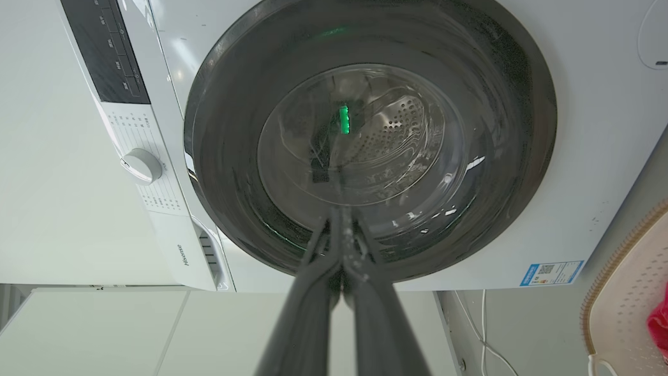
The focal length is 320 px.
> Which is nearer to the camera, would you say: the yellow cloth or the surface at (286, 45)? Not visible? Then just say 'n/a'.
n/a
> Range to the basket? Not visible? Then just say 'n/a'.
425 millimetres
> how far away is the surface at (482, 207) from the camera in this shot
471 millimetres
